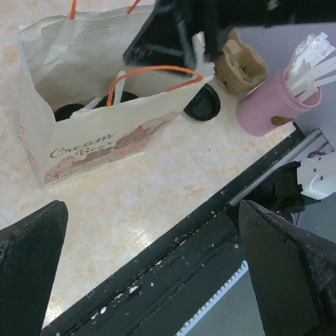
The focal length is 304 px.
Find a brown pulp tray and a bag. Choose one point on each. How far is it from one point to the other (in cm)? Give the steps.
Brown pulp tray: at (242, 63), depth ≈ 74.7 cm
Bag: at (96, 143), depth ≈ 40.1 cm
Difference across the image ≈ 37.5 cm
Depth difference = 74.7 − 40.1 = 34.6 cm
Total distance = √(difference across the image² + depth difference²) = √(37.5² + 34.6²) = 51.0 cm
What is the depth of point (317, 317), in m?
0.078
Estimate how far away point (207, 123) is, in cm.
70.2
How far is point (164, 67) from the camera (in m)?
0.289
